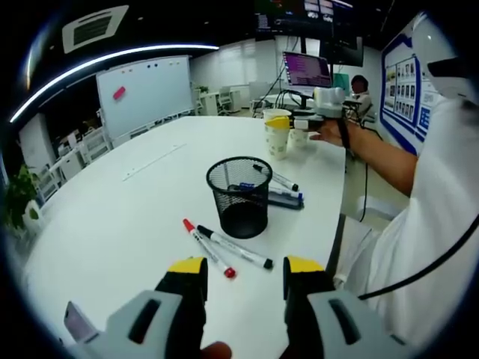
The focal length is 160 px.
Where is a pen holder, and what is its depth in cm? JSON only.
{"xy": [242, 209], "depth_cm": 20.0}
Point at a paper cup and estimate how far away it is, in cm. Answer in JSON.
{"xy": [298, 136], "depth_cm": 47.9}
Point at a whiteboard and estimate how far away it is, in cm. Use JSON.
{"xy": [157, 93], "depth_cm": 107.6}
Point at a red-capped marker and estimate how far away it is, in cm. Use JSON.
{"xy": [230, 273], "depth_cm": 18.2}
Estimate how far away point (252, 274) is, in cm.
18.7
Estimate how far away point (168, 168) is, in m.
0.453
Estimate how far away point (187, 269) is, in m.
0.083
